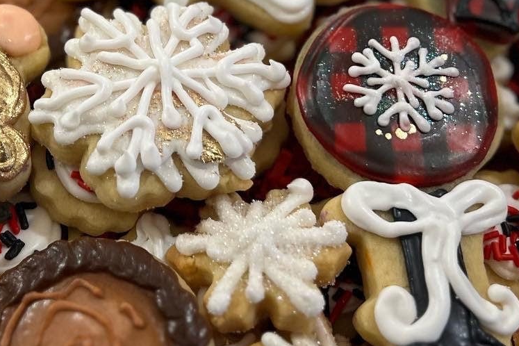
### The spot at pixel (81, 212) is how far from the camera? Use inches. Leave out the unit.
14.5

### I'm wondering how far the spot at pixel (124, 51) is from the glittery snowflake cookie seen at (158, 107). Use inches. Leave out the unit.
0.7

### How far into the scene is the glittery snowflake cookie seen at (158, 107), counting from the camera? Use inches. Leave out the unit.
14.2

